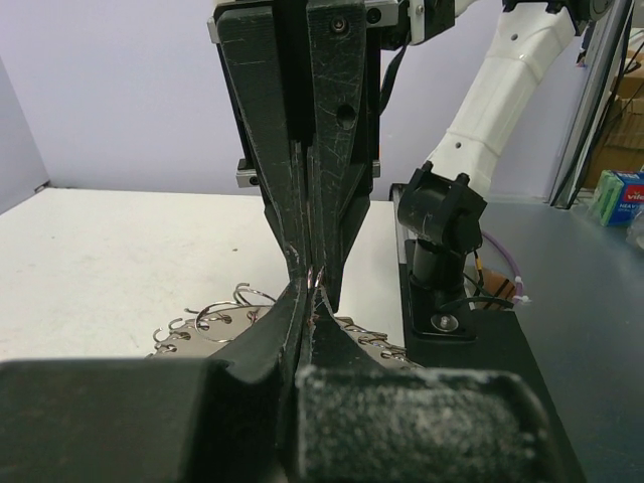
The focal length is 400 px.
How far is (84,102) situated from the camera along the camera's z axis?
76.3cm

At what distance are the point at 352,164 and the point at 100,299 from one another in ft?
1.50

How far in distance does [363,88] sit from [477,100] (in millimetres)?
307

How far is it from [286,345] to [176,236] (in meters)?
0.59

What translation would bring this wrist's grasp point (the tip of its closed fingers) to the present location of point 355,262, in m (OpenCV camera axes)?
(0.056, 0.006, 0.420)

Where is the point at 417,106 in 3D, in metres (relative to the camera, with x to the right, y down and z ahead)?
(0.171, -0.246, 0.694)

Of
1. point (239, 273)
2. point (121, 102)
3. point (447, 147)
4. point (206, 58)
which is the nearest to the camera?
point (447, 147)

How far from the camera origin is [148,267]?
56.0 cm

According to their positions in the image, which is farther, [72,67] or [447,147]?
[72,67]

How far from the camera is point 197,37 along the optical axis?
67.7cm

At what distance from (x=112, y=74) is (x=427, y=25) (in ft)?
2.23

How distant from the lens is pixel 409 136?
723 mm

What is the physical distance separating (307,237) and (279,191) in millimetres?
23

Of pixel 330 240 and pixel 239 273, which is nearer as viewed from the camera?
pixel 330 240

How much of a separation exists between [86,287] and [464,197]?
487 millimetres

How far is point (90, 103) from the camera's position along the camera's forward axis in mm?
763

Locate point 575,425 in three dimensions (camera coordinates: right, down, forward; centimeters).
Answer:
(22.7, 15.9, 34.8)

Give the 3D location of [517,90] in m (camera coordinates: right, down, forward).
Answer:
(0.197, -0.155, 0.391)

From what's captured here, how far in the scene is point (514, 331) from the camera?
0.44m

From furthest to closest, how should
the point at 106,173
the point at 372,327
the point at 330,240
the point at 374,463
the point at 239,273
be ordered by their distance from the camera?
the point at 106,173 > the point at 239,273 > the point at 372,327 > the point at 330,240 > the point at 374,463

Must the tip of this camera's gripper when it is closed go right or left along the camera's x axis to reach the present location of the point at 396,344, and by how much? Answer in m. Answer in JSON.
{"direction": "right", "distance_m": 0.089}

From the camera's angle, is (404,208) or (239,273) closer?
(404,208)

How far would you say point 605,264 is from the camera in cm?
55.4

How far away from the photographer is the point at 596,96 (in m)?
0.61

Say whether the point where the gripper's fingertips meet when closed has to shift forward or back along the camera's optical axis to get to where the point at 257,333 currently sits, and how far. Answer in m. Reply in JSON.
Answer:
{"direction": "back", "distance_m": 0.056}

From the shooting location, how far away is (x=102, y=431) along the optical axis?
0.099 feet

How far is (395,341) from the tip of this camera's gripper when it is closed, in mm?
312
